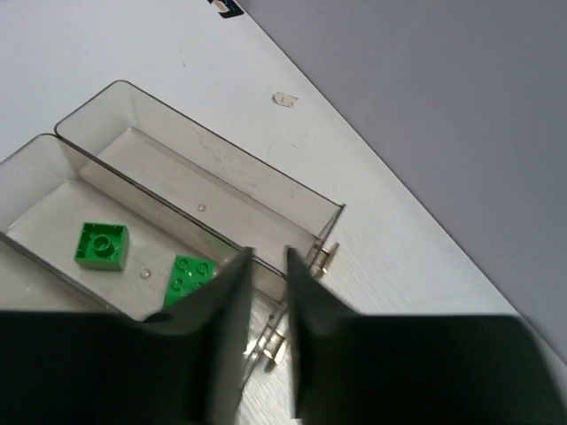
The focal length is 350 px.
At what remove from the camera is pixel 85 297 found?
269mm

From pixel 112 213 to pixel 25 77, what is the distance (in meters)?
0.19

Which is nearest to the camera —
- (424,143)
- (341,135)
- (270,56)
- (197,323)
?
(197,323)

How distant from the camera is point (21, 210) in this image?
0.922 ft

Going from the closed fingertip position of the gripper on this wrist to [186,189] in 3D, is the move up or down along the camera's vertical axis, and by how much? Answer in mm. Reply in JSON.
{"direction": "up", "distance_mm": 43}

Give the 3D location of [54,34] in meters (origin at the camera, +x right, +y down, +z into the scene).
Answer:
(-0.256, -0.205, 0.384)

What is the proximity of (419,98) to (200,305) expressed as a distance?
1.059ft

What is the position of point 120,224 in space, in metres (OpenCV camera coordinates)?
(-0.142, 0.006, 0.300)

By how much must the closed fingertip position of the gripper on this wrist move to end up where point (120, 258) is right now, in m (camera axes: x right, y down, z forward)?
(-0.121, 0.016, 0.121)

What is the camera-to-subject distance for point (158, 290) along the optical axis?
282 millimetres

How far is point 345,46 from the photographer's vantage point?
376 millimetres

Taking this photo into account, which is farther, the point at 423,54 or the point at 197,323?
the point at 423,54

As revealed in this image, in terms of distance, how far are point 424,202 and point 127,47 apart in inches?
15.11

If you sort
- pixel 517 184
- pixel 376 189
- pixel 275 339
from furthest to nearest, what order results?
pixel 376 189 > pixel 517 184 > pixel 275 339

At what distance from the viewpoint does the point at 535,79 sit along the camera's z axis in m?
0.26

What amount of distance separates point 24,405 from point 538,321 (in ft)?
1.38

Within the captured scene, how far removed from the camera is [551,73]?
246 millimetres

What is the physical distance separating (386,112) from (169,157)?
0.23 metres

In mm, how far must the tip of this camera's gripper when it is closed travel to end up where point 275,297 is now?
158

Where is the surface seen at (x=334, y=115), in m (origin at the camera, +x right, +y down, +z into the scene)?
(0.061, -0.124, 0.420)

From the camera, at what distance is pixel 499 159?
0.987ft

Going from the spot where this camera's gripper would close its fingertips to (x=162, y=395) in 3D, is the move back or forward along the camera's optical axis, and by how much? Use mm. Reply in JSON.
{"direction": "back", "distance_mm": 103}

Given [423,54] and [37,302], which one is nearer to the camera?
[37,302]

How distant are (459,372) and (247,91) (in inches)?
16.30

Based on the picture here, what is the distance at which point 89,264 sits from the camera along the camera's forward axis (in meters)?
0.27

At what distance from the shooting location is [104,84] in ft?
1.21

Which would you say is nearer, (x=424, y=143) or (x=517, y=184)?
(x=517, y=184)
